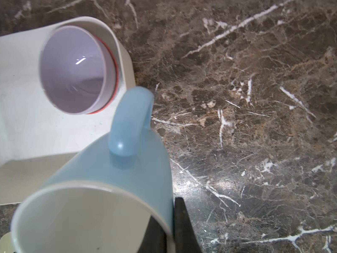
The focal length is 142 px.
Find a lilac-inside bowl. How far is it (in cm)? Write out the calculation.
Location: (72, 70)
Edge pixels: (39, 74), (115, 64)
Apparent span = √((115 − 39)² + (74 − 64)²) = 77 px
Physical span ≈ 11.6 cm
Depth = focal length × physical span / apparent span = 142 × 11.6 / 77 = 21.4 cm
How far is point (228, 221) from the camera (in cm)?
30.5
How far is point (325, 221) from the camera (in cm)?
28.5
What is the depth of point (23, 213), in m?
0.066
